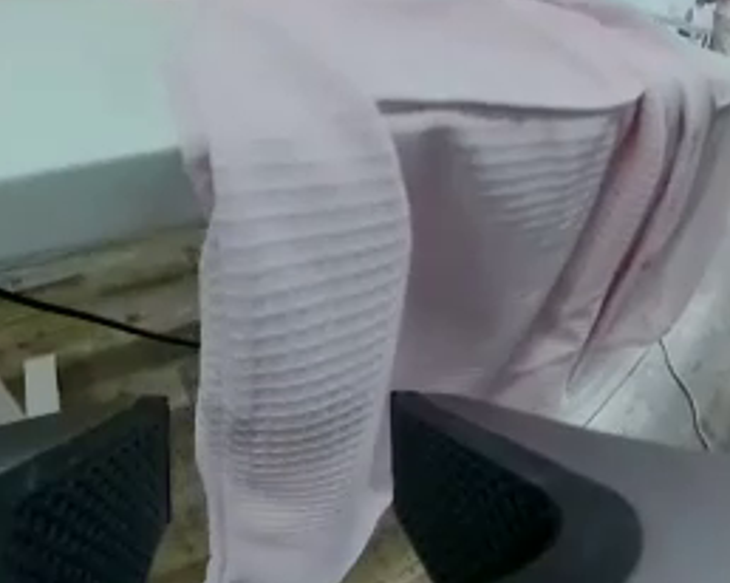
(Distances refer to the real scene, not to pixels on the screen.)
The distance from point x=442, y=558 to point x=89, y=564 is 70 mm.
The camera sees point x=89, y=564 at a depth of 69 mm.
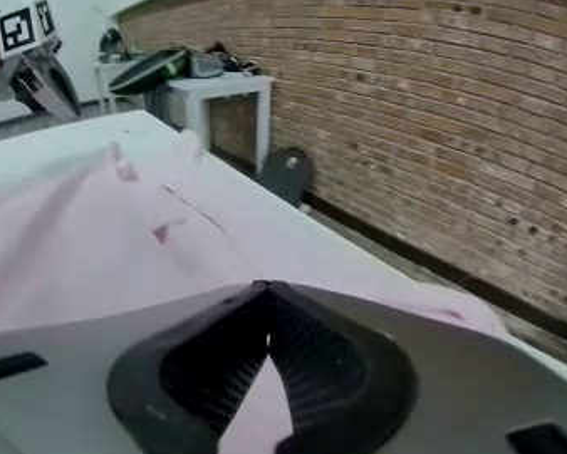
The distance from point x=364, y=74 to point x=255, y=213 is 1071 mm.
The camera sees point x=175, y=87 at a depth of 1053 mm.
